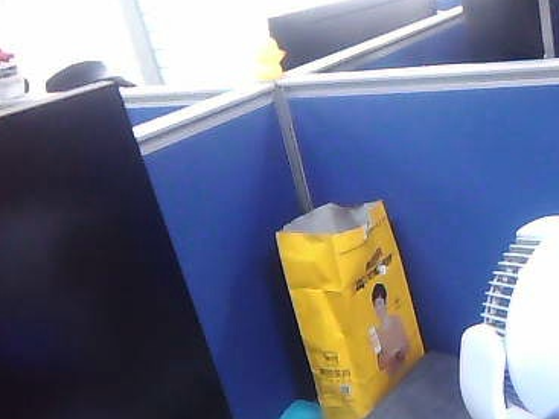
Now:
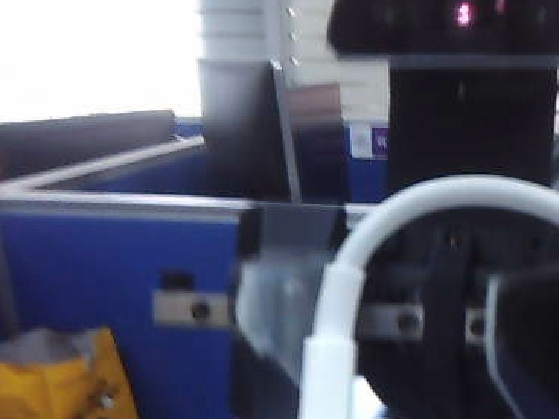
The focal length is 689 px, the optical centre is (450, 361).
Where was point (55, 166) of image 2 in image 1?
[334, 50]
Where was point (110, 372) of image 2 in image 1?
[384, 241]
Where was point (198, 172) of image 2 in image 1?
[458, 42]
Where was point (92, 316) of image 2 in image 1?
[369, 188]
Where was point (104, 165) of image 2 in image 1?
[375, 43]
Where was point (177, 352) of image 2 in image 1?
[439, 223]
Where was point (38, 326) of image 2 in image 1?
[326, 202]
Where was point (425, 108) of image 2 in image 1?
moved
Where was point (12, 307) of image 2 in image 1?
[306, 184]
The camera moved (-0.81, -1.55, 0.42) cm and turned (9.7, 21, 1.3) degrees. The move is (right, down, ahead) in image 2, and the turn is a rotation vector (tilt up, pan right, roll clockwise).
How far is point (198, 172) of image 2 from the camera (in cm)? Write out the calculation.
In image 1: (458, 42)
Lens distortion: small
Without the rotation = (458, 42) rotated by (-9.7, -21, -1.3) degrees = (196, 163)
Disparity in y = 163 - 172 = -9 px, too small to triangulate
Estimated depth ≈ 126.1 cm
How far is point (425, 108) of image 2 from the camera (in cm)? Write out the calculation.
In image 1: it moved, so can't triangulate
Estimated depth ≈ 19.4 cm
